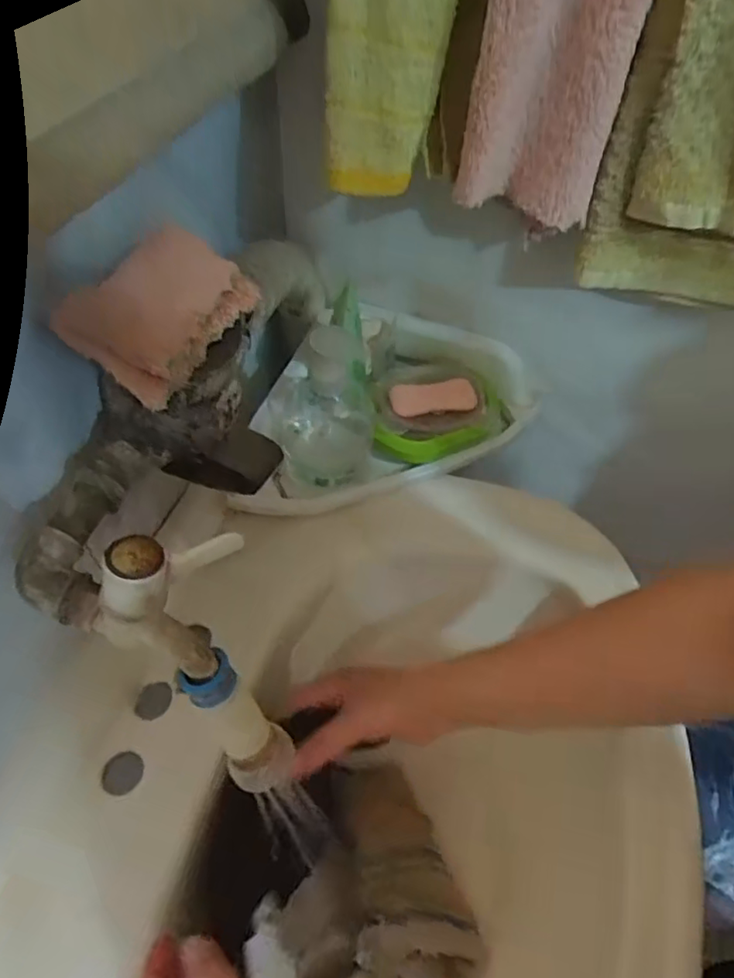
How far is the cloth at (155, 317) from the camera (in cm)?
33.4
